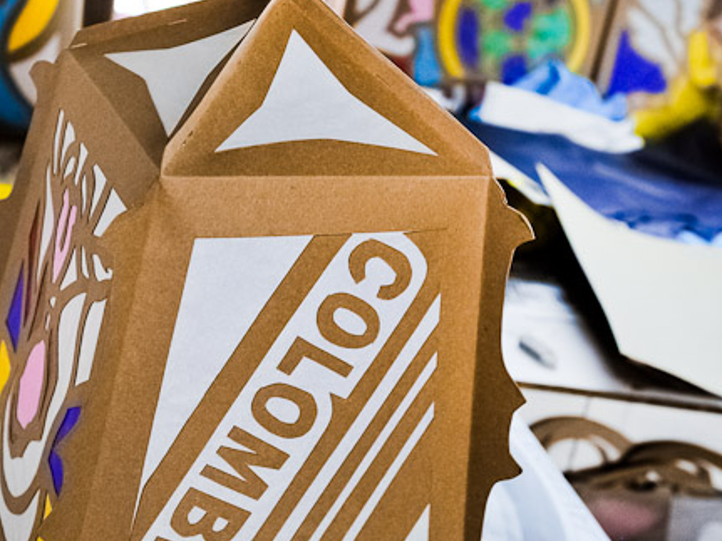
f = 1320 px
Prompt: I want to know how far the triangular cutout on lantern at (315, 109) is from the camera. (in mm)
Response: 577 mm.

